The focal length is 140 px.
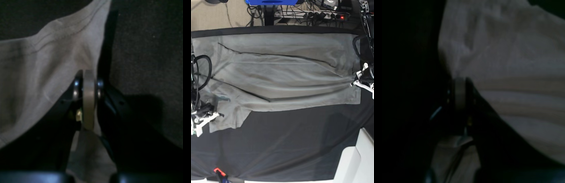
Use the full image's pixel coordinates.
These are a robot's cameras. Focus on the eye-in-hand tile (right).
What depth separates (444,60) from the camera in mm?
109

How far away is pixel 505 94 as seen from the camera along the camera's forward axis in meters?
0.136

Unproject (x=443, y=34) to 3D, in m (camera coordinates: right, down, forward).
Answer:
(-0.024, -0.045, 0.107)

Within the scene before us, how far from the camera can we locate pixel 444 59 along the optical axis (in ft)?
0.356

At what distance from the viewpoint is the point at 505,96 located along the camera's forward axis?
13.5 centimetres

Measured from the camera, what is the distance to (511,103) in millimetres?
138

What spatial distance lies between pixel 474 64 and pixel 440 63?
0.097 feet

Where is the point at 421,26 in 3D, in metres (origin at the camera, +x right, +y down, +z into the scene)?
(-0.040, -0.050, 0.102)

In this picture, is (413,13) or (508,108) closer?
(413,13)

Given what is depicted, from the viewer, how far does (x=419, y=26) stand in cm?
10.2

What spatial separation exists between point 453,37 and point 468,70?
0.029 meters

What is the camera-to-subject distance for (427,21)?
0.103 m

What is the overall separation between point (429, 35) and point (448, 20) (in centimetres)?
1.9

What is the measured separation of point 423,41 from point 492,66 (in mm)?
62

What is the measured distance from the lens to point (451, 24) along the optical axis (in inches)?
4.27
